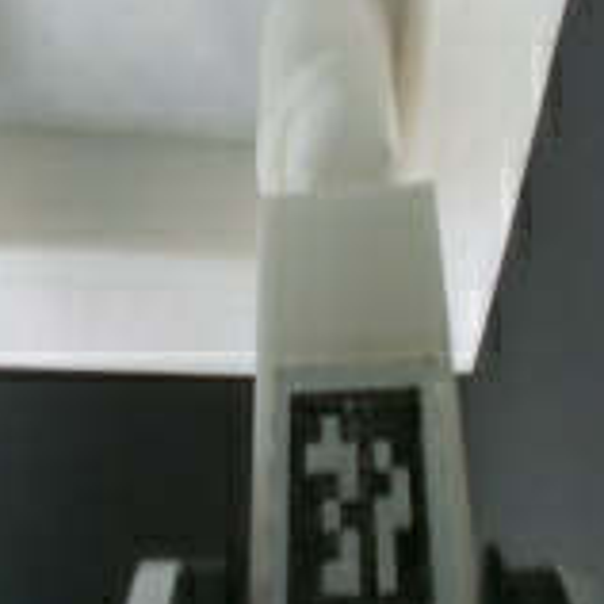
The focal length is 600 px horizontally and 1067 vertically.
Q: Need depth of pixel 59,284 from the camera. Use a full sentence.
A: Along the camera's viewing axis, pixel 59,284 is 15.9cm out.
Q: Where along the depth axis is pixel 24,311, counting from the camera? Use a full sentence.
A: The camera is separated from pixel 24,311 by 16.4cm.
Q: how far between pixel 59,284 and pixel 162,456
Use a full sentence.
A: Between pixel 59,284 and pixel 162,456, the distance is 8.8cm.
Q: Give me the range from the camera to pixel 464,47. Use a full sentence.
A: Seen from the camera, pixel 464,47 lies at a depth of 12.7cm.
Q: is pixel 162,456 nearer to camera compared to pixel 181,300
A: No
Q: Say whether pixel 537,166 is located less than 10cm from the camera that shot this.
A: No
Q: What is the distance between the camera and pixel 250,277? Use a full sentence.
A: Pixel 250,277 is at a depth of 15.9cm.
